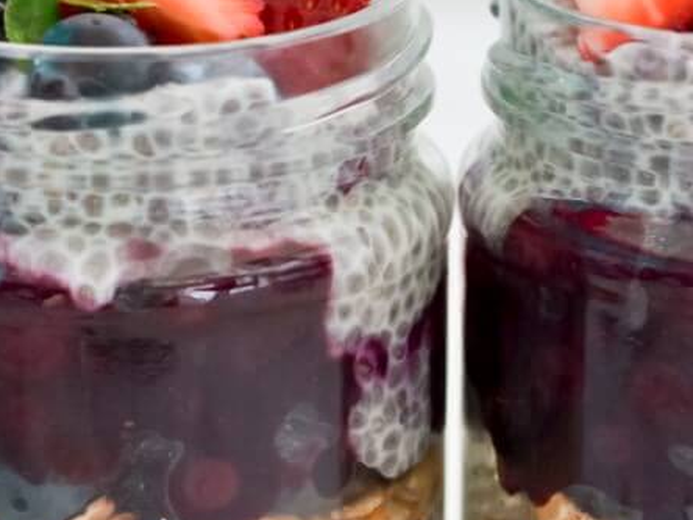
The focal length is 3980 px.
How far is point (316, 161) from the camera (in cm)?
46.1
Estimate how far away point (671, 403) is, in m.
0.456
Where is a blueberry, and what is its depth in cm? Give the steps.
Position in the image: (89, 77)
Edges: (28, 80), (150, 74)
Apparent size = sqrt((150 - 28)^2 + (80 - 74)^2) = 122 px
Actual size: about 1.4 cm
Distance from the camera = focal length * actual size / apparent size = 3980 * 1.4 / 122 = 45.7 cm
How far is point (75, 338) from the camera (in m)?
0.453
